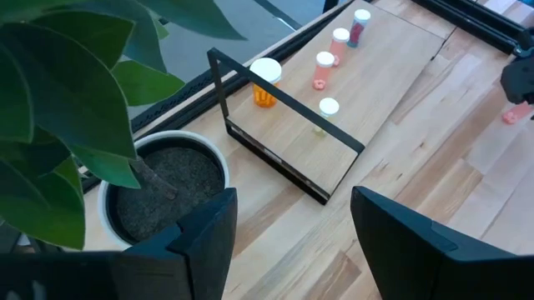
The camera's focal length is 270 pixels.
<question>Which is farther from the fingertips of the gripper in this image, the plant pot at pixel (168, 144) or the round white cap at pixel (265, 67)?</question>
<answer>The round white cap.</answer>
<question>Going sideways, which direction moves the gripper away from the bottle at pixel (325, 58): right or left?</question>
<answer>Left.</answer>
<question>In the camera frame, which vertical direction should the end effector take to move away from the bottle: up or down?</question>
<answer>Down.</answer>
